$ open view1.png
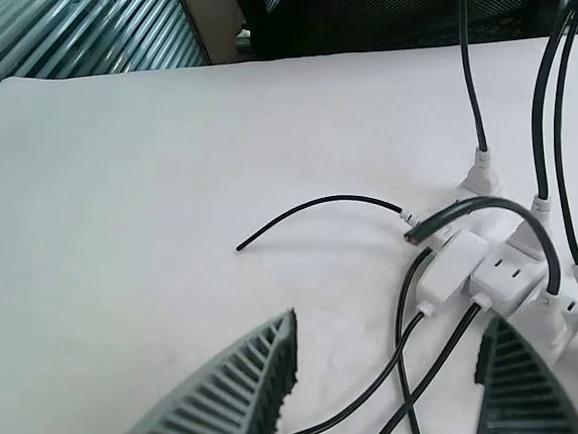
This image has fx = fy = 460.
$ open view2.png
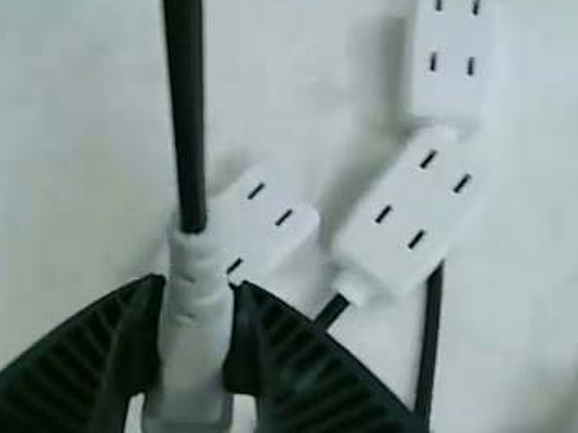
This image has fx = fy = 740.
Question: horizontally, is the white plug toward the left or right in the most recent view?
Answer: Right.

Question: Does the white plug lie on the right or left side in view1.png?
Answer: Right.

